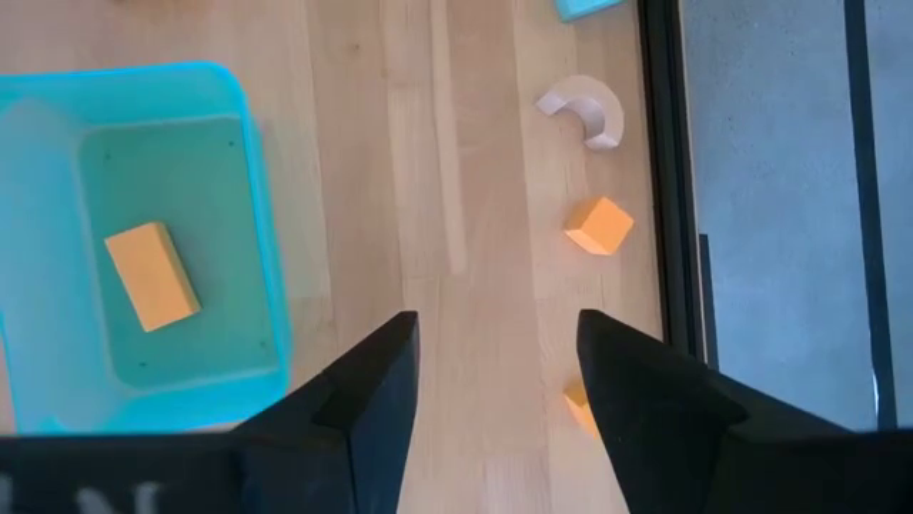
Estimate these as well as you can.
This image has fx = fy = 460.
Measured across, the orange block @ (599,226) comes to 4.0 cm.
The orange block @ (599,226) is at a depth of 31.4 cm.
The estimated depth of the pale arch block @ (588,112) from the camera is 32.5 cm.
